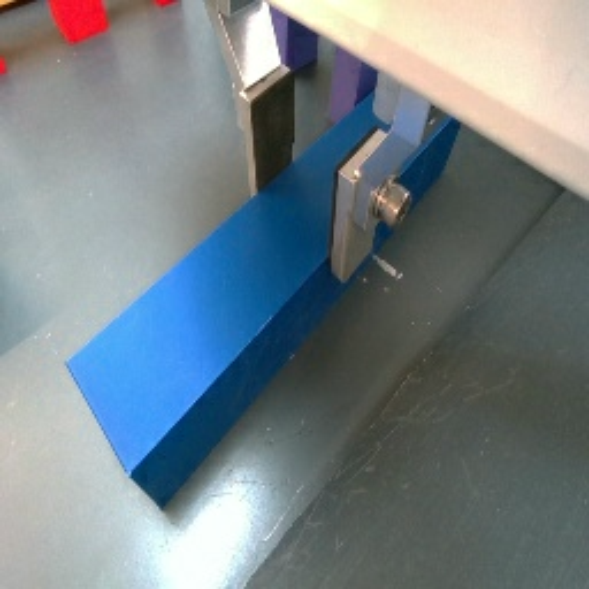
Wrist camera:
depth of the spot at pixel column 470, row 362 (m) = 0.135
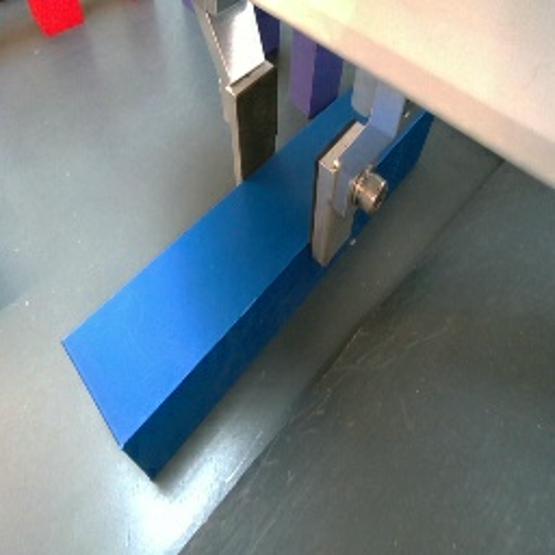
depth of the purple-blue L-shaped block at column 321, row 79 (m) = 0.215
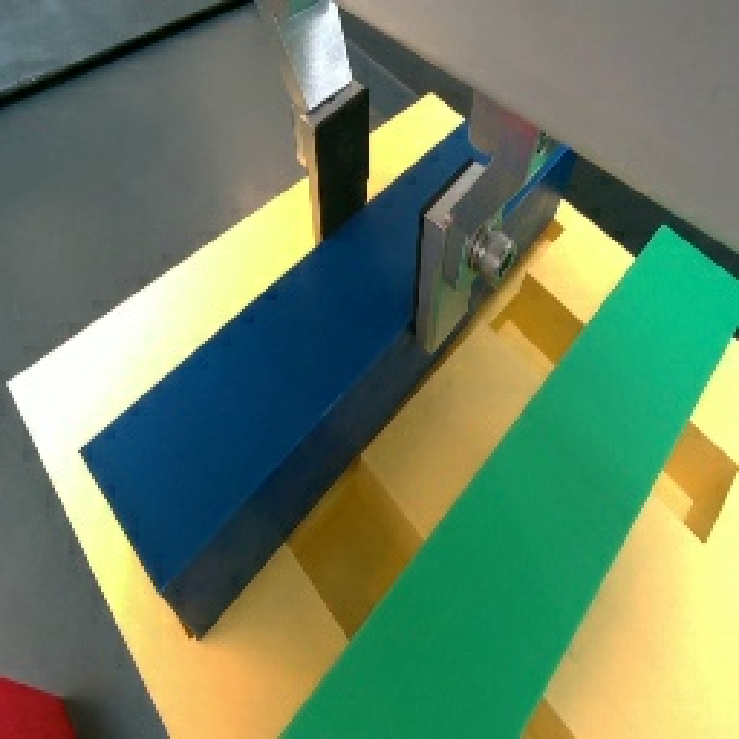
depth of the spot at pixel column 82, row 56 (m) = 0.329
